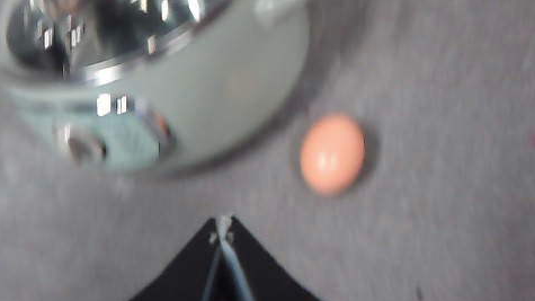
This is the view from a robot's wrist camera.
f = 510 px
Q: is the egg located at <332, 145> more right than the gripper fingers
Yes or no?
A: yes
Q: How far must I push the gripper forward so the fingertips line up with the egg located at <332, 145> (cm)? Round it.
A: 20
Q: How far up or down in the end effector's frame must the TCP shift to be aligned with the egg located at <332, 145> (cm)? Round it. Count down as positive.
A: 6
